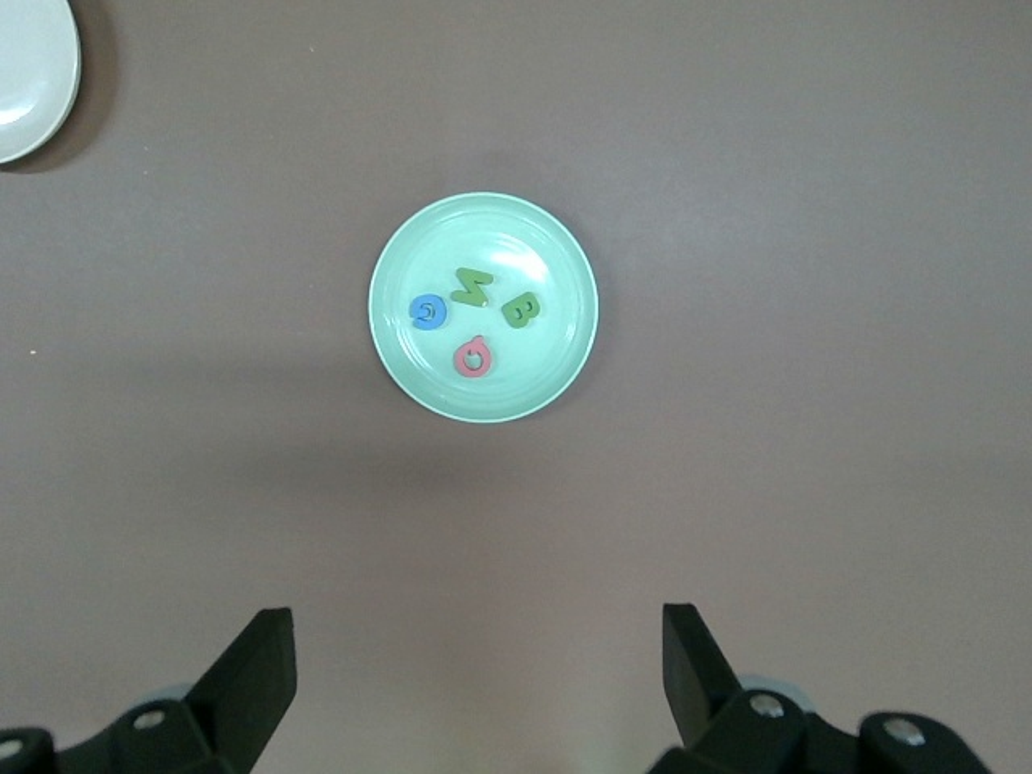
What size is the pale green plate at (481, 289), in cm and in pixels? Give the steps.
Real size ≈ 19.8 cm
Edge pixels: (483, 194), (483, 421)
Size in pixels = 421 − 194 = 227 px
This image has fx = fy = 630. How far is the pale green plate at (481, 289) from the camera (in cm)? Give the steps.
Depth = focal length × real size / size in pixels = 630 × 19.8 / 227 = 55.0 cm
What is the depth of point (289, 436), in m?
0.59
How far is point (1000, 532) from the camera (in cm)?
59.0
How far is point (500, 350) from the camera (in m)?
0.57
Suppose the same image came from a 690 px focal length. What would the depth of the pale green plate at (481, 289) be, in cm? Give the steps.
Depth = focal length × real size / size in pixels = 690 × 19.8 / 227 = 60.2 cm
